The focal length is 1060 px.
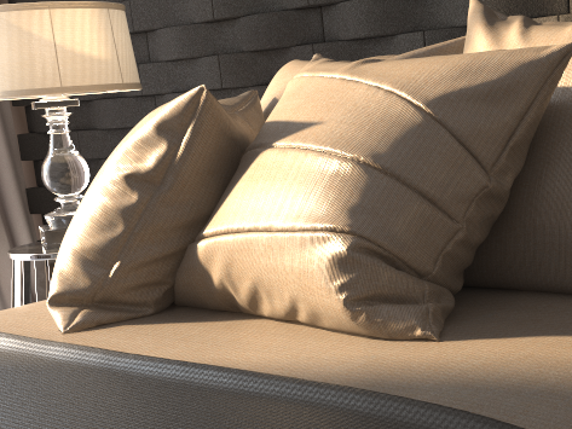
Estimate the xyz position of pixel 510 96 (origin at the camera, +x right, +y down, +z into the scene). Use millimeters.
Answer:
(333, -177, 1564)

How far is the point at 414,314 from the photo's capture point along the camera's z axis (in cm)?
145

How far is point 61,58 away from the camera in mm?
2851

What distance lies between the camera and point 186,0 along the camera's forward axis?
339cm

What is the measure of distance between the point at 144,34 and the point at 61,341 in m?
2.02

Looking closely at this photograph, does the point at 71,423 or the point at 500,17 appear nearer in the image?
the point at 71,423

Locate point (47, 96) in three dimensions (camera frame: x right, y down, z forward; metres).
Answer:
(-0.63, -0.31, 3.05)

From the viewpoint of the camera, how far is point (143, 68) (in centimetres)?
355

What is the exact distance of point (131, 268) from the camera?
71.7 inches

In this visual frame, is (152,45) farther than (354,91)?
Yes

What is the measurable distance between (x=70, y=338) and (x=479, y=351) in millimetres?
699

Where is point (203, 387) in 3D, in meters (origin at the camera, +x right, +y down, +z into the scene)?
(-0.09, 0.20, 1.27)

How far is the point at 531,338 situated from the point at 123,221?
29.3 inches

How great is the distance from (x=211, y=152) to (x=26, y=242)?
2499mm

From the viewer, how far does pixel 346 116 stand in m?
1.63

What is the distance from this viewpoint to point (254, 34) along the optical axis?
314 cm

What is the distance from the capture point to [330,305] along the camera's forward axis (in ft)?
4.92

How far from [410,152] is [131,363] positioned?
49 cm

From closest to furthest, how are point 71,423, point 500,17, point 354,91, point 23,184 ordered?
point 71,423 → point 354,91 → point 500,17 → point 23,184

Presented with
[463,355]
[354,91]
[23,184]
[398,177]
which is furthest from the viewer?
[23,184]

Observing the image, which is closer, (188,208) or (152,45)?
(188,208)

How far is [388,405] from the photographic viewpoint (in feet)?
3.55

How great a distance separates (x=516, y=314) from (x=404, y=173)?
27 cm
